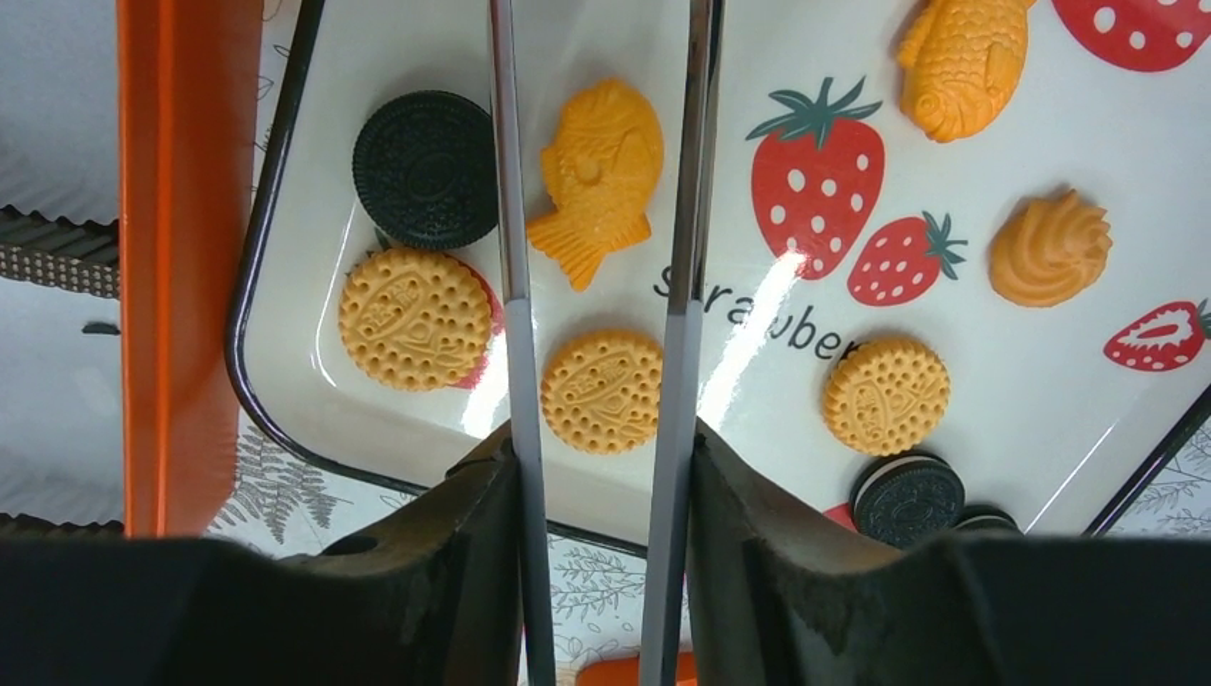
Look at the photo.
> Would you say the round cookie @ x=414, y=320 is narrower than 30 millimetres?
No
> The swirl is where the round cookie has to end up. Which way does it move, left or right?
Right
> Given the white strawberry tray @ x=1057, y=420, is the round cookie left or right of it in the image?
Left
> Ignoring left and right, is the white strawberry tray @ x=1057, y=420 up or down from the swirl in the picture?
Down
